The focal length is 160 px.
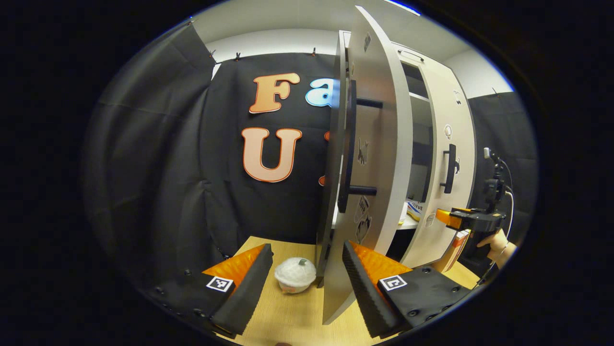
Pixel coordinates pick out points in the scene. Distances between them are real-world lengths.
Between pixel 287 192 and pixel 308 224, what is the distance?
242mm

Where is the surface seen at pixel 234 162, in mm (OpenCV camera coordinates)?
(-394, -73, 775)

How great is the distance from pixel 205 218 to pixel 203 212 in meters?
0.054

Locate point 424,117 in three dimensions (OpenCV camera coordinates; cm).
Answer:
(49.9, -27.5, 46.1)

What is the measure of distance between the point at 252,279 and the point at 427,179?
0.830 m

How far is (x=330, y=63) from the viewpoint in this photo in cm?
71.8

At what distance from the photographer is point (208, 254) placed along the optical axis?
2.277 feet

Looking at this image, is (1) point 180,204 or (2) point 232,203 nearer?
(1) point 180,204

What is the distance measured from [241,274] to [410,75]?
2.546 feet

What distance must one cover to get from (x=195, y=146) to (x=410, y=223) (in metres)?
0.990

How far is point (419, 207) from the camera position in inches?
15.15

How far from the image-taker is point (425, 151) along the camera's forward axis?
589 millimetres

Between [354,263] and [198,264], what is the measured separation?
1003 mm

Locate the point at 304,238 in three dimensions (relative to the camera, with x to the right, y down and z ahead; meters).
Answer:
(-0.008, 0.436, 0.847)

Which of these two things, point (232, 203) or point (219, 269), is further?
point (232, 203)

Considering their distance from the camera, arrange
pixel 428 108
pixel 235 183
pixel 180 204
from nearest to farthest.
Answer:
1. pixel 428 108
2. pixel 180 204
3. pixel 235 183

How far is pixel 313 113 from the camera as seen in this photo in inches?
29.30

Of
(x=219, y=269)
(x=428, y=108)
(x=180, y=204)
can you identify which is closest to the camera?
(x=219, y=269)

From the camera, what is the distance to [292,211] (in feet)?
2.668

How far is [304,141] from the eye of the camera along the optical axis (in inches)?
29.89

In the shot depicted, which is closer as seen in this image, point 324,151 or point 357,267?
point 357,267

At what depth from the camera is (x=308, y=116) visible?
74.5cm

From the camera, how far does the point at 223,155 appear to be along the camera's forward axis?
2.484ft
